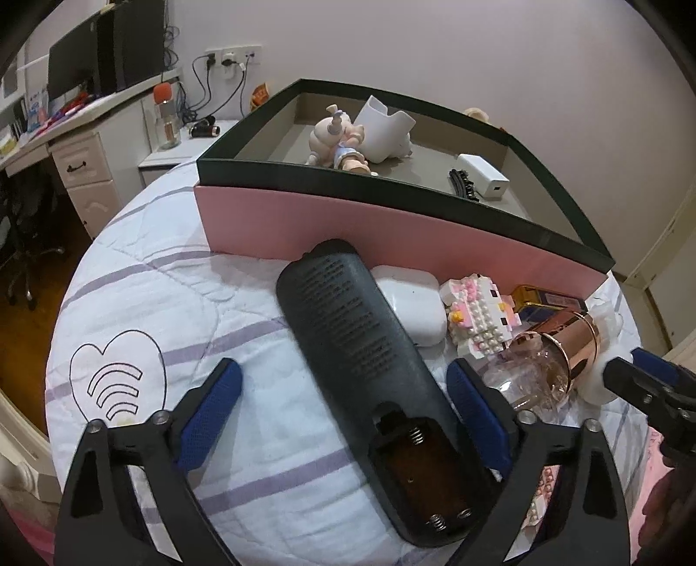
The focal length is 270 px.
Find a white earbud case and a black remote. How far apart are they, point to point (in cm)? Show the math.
White earbud case: at (413, 309), depth ≈ 12.3 cm
Black remote: at (361, 348), depth ≈ 10.3 cm
Gap in the image plane ≈ 2.9 cm
Depth gap = 12.3 - 10.3 = 2.0 cm
Straight-line distance = sqrt(gap in the image plane^2 + depth gap^2) = sqrt(2.9^2 + 2.0^2) = 3.5 cm
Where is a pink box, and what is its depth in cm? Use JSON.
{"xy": [392, 227], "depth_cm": 12.5}
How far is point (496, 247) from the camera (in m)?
0.13
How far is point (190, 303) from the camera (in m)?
0.12
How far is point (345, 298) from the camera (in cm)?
11.3
